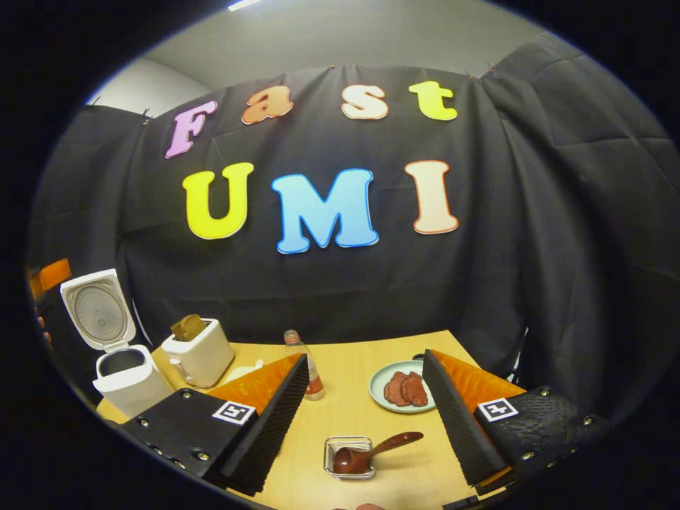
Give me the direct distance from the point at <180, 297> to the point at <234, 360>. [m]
0.414 m
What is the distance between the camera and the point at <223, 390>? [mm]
85 mm
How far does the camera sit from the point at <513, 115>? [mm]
640 mm
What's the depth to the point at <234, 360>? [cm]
66.3 cm
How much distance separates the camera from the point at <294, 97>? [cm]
78.6 cm
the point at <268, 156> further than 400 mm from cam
yes
